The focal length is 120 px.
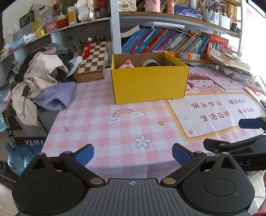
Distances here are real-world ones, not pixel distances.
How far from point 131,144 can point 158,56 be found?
1.364 feet

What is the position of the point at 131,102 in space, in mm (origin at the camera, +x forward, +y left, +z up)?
(394, 8, 40)

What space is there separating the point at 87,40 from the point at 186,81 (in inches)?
31.41

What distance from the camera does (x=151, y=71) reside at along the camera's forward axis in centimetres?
33.5

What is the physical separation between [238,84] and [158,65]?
1.725ft

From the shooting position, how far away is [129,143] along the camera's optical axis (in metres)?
0.28

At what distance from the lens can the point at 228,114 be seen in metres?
0.34

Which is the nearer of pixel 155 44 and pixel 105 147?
pixel 105 147

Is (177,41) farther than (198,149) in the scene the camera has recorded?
Yes

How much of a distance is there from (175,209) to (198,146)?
25.9cm

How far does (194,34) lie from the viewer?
0.64 m

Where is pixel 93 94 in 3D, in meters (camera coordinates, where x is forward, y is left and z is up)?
(0.450, 0.152, 0.075)

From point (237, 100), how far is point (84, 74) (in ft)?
2.31

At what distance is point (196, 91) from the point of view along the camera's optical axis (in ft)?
1.48

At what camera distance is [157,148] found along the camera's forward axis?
0.864 feet

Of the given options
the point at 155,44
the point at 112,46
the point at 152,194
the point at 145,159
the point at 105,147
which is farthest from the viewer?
the point at 155,44

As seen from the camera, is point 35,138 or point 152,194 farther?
point 35,138

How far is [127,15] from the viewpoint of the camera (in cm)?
57.2

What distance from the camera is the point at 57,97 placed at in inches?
14.17

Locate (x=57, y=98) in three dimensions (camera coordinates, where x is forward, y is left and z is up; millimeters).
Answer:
(361, 256, 53)

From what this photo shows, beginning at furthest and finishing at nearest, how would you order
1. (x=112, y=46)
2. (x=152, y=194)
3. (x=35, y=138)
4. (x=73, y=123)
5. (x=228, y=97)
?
1. (x=35, y=138)
2. (x=112, y=46)
3. (x=228, y=97)
4. (x=73, y=123)
5. (x=152, y=194)

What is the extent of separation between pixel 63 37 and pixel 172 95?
34.49 inches

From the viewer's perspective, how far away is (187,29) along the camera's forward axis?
71.4 cm
